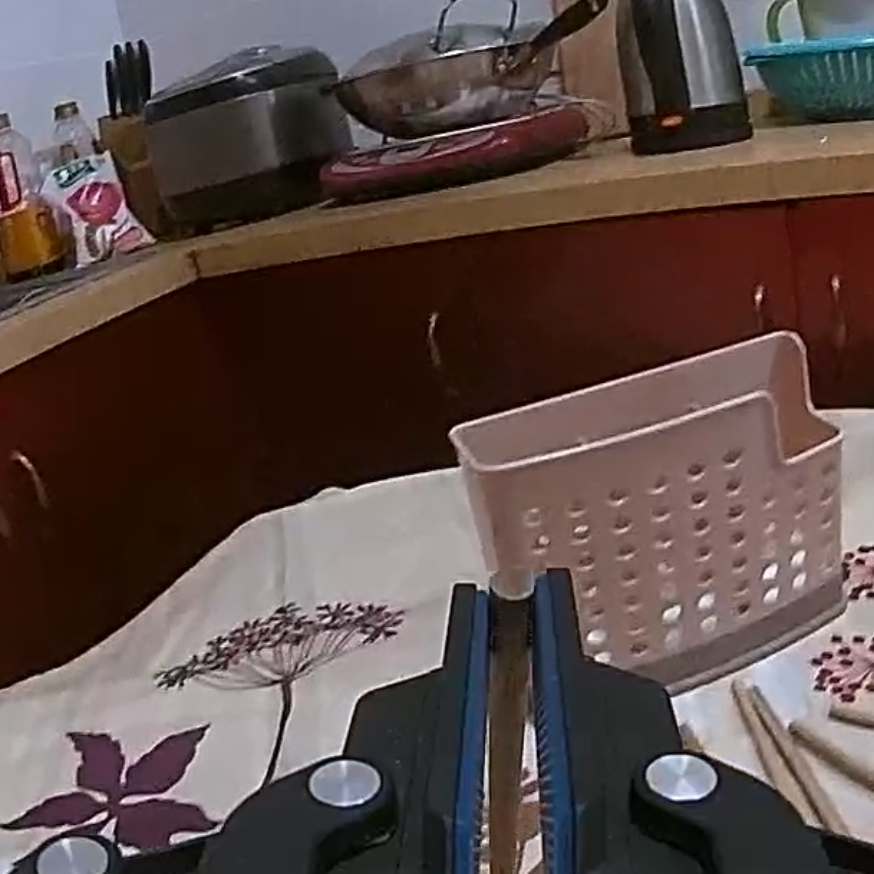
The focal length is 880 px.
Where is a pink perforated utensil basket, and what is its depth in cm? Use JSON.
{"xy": [688, 488], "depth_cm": 38.6}
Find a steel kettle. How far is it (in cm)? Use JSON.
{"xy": [680, 60], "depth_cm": 92.6}
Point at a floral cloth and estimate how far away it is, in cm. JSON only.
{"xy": [178, 702], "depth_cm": 47.4}
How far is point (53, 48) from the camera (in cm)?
146.4
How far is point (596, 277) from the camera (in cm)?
89.2
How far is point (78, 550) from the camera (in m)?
0.855
